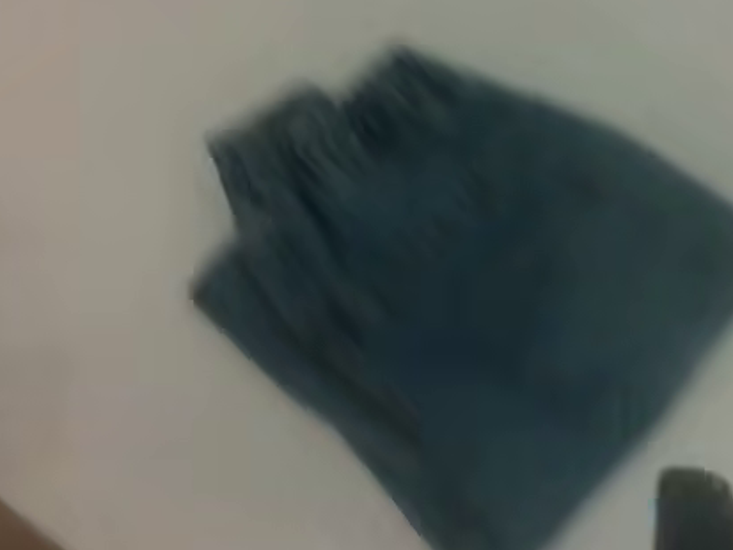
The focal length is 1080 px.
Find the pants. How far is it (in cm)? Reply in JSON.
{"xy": [483, 297], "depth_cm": 61.9}
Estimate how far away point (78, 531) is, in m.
0.555
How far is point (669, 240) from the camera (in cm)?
64.4
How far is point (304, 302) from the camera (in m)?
0.604
